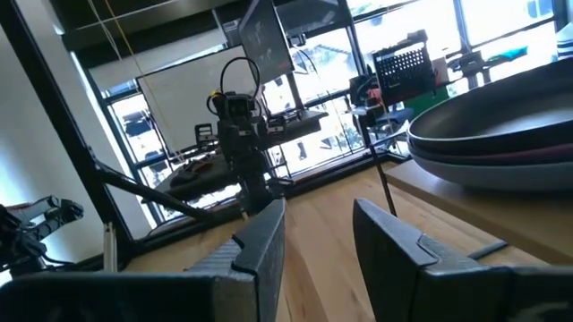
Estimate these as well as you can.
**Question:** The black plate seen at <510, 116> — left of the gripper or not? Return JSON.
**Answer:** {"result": false}

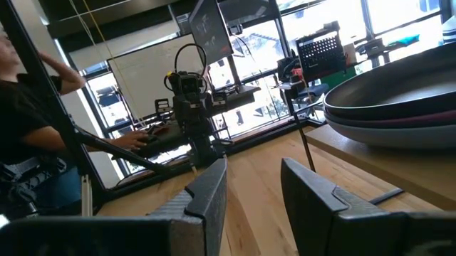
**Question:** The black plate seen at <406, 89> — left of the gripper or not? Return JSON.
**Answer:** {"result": false}

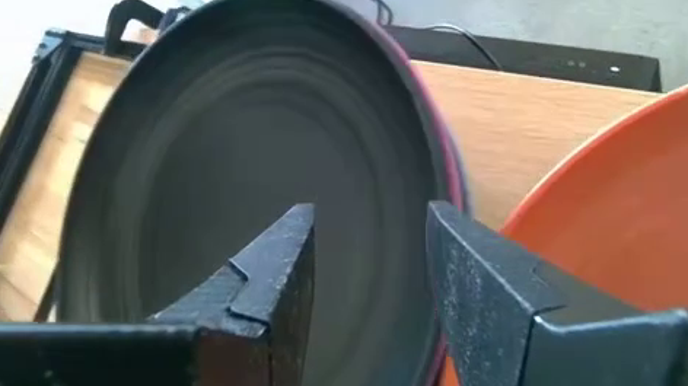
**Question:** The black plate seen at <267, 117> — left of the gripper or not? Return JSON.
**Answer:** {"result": true}

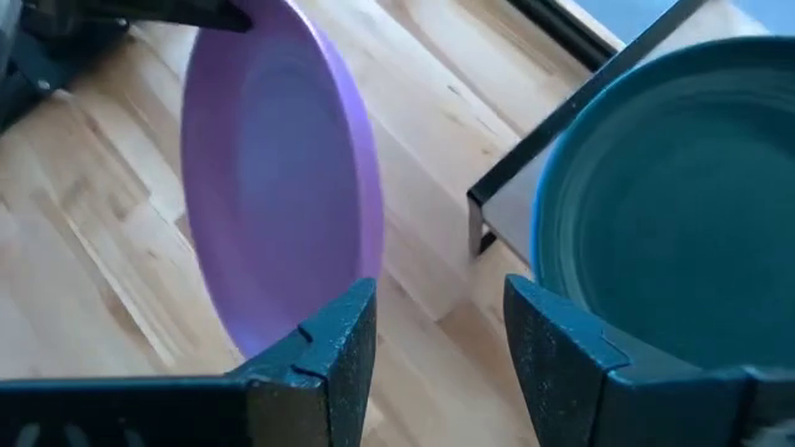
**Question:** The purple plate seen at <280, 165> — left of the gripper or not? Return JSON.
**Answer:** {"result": true}

